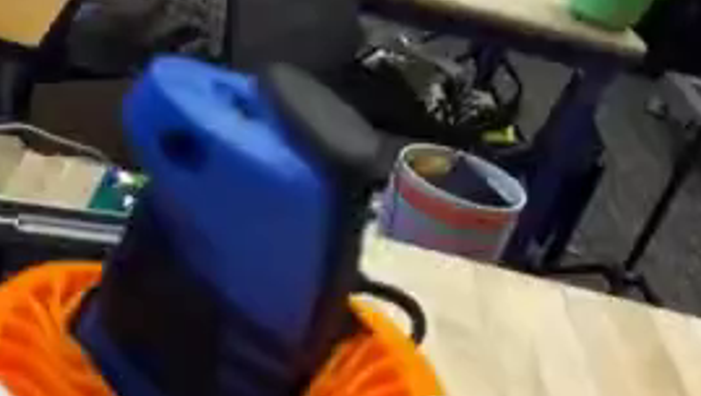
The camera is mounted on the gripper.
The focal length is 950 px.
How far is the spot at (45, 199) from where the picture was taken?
Roughly 0.83 metres from the viewpoint.
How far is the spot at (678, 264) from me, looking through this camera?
3.27 metres.
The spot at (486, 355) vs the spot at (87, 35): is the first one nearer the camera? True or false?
True
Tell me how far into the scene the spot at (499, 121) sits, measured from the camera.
Depth: 3.02 metres.
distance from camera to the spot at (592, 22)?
The camera is 2.41 metres from the spot at (592, 22).
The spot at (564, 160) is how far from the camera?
The spot at (564, 160) sits about 2.53 metres away.
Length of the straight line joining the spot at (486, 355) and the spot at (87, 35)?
It comes to 2.65 metres.
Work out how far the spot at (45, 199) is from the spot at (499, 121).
Straight line: 2.31 metres.
